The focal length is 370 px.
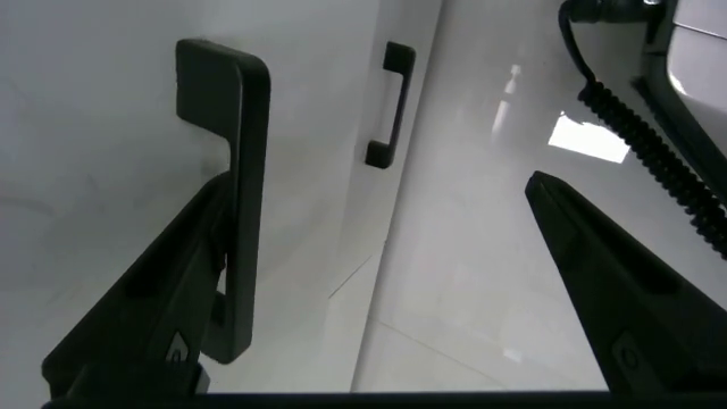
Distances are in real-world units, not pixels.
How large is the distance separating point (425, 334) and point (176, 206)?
1.743 feet

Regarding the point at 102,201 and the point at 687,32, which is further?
the point at 687,32

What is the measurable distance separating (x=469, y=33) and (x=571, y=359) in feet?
1.481

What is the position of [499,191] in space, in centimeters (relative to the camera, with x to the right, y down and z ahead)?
(17.8, -2.3, 47.7)

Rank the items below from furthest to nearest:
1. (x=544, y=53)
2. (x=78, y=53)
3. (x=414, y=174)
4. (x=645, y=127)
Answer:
(x=414, y=174) → (x=544, y=53) → (x=645, y=127) → (x=78, y=53)

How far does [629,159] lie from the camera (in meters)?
0.407

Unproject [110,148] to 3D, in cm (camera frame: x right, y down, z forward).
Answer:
(-7.7, -1.9, 11.4)

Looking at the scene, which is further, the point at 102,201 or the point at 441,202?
the point at 441,202

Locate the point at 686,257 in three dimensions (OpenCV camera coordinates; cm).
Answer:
(37.0, 5.5, 41.7)

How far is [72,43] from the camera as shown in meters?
0.097

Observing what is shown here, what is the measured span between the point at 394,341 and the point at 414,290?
112 mm

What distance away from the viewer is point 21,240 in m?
0.102

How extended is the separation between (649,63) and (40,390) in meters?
0.326

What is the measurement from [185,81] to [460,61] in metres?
0.393

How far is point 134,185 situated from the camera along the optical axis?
0.408ft

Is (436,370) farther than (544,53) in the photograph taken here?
Yes

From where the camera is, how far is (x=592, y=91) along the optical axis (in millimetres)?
323

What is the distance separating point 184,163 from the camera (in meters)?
0.139

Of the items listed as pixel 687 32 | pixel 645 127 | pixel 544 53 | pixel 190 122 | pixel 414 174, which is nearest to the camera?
pixel 190 122

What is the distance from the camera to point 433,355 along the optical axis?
0.609m

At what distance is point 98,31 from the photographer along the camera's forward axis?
101 mm

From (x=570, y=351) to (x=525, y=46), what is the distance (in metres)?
0.404

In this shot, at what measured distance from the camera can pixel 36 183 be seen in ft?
0.330
